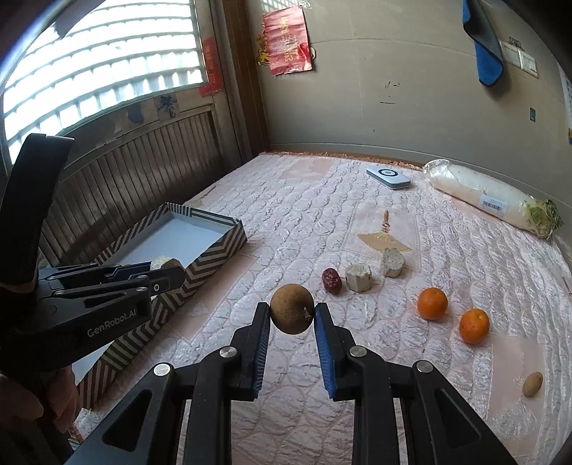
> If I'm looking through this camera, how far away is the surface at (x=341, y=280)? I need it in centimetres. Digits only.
22.2
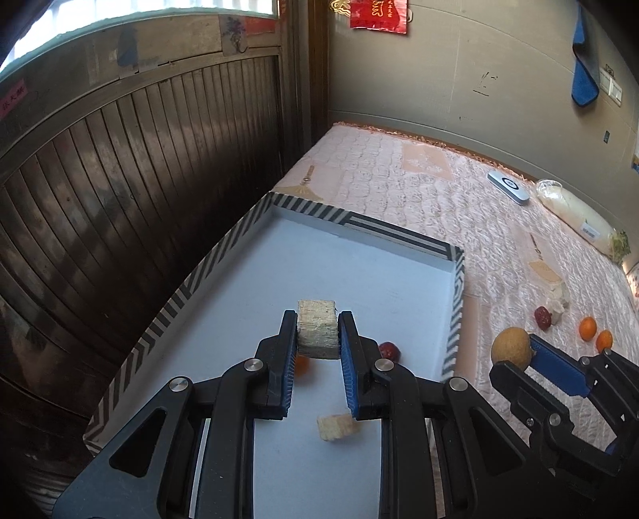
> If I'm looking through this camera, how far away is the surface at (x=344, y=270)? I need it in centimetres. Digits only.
24.3
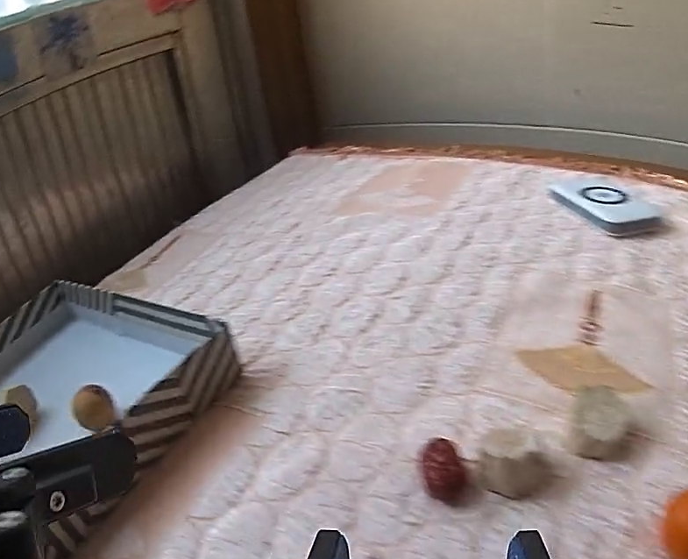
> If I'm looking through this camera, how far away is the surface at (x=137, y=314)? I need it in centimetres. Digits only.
35.0
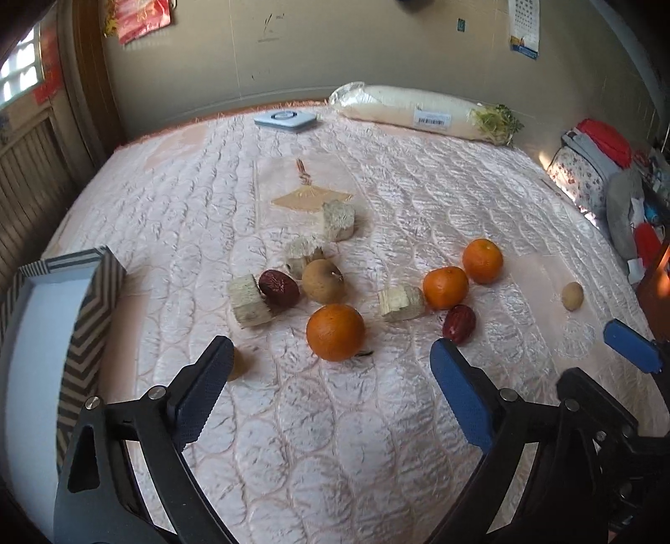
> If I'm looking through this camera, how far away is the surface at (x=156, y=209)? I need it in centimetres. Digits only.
23.4
